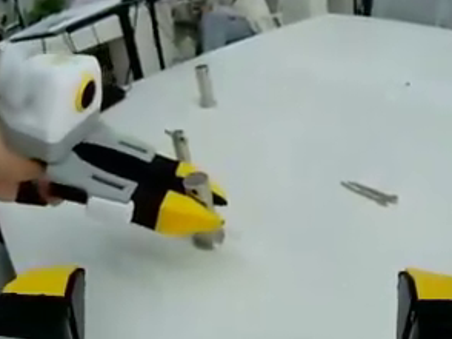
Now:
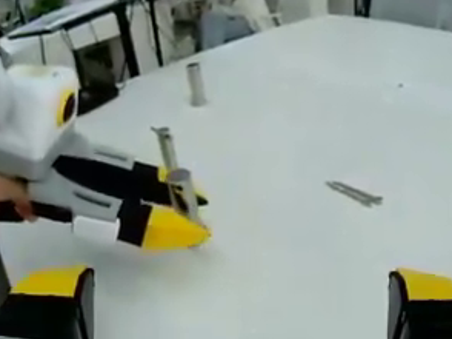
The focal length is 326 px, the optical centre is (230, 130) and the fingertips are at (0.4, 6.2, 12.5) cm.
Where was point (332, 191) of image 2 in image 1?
[347, 191]
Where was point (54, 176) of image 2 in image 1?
[73, 159]
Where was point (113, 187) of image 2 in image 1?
[130, 172]
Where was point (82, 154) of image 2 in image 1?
[104, 143]
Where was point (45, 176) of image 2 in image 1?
[63, 158]
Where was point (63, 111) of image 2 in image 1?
[82, 97]
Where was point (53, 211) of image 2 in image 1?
[70, 192]
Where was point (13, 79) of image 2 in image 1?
[33, 66]
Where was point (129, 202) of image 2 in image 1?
[144, 186]
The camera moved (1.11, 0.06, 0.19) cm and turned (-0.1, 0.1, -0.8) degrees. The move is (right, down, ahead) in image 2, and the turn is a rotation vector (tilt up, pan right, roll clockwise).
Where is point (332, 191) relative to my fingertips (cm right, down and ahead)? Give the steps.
Same point in image 1: (347, 191)
Lens distortion: too large to triangulate
Depth ~ 29.4 cm
Right of the camera ~ 9.7 cm
Down from the camera ~ 5.8 cm
Offset = (right, down, depth) - fingertips = (9.7, 5.8, 29.4) - (0.4, 6.2, 12.5) = (9.3, -0.4, 16.9) cm
Would the fingertips close on that exact spot? no
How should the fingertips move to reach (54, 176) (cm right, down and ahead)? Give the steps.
Same point in image 1: (73, 159)
Lens distortion: too large to triangulate
Depth ~ 20.0 cm
Right of the camera ~ -12.1 cm
Down from the camera ~ 3.2 cm
Offset = (right, down, depth) - fingertips = (-12.1, 3.2, 20.0) - (0.4, 6.2, 12.5) = (-12.5, -3.0, 7.5) cm
Would the fingertips close on that exact spot? no
